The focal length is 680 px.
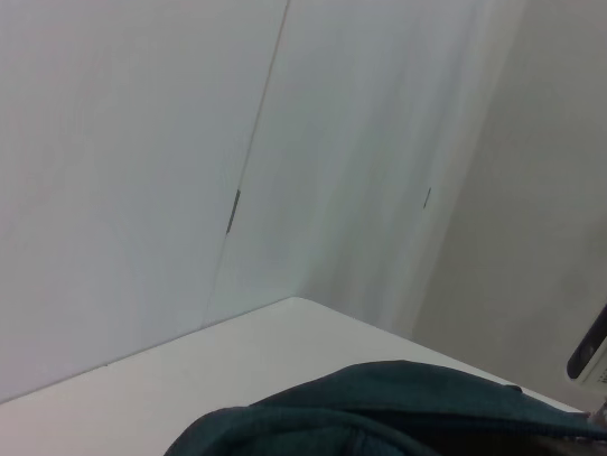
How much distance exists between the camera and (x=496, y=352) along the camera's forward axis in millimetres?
1648

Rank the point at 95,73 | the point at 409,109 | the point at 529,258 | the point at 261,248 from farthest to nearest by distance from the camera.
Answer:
the point at 529,258 > the point at 409,109 > the point at 261,248 > the point at 95,73

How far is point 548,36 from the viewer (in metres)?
1.541

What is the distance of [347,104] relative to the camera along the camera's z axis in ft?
2.620

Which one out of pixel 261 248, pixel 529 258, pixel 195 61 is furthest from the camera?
pixel 529 258

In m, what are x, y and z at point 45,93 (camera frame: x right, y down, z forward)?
(-0.147, -0.077, 0.396)

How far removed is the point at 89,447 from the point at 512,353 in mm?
1358

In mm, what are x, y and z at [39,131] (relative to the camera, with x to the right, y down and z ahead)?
(-153, -56, 403)

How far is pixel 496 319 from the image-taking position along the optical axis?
164.1cm

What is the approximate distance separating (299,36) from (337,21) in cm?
7.7

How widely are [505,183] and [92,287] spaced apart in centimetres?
128.2

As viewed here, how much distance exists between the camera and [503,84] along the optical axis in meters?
1.593

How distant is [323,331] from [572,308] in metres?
0.976

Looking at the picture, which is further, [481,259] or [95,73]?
[481,259]

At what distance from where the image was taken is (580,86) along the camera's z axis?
1516mm

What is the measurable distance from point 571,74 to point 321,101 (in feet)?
3.274

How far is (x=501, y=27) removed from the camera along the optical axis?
53.79 inches

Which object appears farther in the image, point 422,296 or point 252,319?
point 422,296

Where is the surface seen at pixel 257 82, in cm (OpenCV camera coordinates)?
(-4.1, -12.7, 60.0)

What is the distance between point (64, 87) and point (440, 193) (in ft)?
3.642

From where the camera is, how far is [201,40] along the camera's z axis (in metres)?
0.509

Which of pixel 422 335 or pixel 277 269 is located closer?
pixel 277 269

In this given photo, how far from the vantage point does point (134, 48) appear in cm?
45.0
